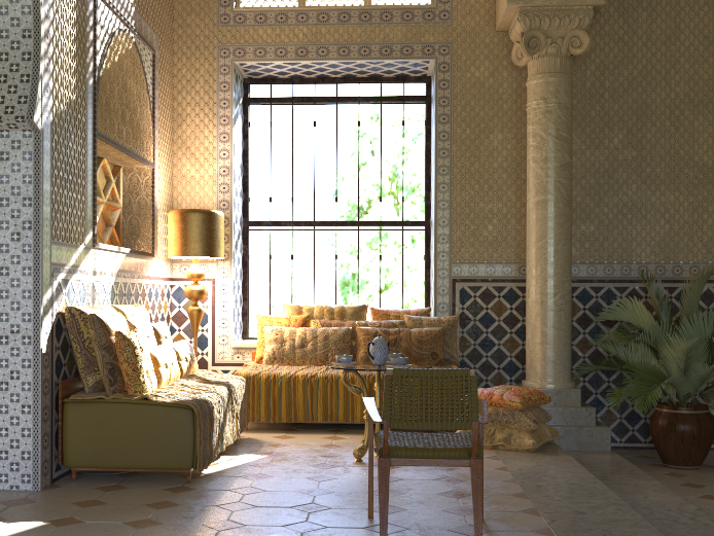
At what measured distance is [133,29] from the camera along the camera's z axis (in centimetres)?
1069

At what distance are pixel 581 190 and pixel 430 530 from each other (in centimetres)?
720

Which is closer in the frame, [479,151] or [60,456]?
[60,456]

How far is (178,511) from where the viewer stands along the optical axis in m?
7.01

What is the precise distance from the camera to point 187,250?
1158 cm

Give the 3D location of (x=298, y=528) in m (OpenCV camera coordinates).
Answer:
(-0.42, 1.90, 6.57)

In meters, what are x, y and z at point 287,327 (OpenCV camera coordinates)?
(-0.92, 0.79, 12.05)

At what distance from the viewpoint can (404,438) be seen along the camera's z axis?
21.9 feet

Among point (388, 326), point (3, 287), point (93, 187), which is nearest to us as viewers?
point (3, 287)

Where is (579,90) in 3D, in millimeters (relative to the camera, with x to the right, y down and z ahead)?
(3032, -2423, 12645)

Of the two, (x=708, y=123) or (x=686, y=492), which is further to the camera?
(x=708, y=123)

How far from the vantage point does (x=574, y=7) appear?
1165 cm

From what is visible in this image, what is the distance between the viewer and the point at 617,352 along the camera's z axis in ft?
36.7

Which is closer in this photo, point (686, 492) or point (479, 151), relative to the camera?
point (686, 492)

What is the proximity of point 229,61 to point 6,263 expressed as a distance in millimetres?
5947

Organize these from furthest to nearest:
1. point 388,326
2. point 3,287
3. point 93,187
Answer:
point 388,326
point 93,187
point 3,287

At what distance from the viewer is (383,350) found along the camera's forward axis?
938 centimetres

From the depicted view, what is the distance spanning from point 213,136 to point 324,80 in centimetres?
203

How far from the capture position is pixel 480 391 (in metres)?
10.4

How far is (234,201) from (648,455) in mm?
6566

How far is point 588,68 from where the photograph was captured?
1266 cm

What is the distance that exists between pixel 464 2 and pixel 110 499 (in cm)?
846

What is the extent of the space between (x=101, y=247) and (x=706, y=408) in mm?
7296
